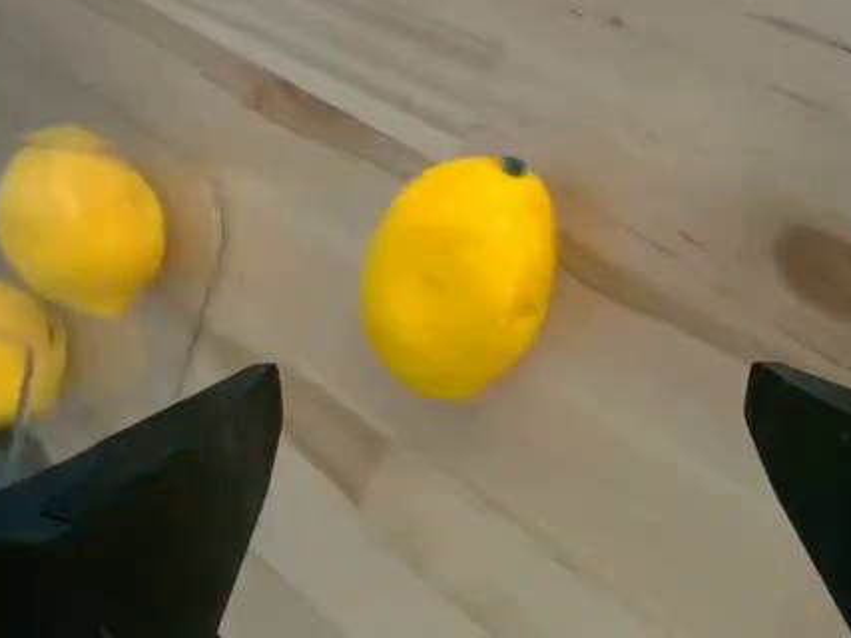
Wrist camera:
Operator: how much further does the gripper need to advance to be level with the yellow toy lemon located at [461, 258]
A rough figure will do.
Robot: approx. 5 cm
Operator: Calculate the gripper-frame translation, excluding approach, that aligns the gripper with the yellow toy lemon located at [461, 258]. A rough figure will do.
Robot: 1 cm left / 1 cm up
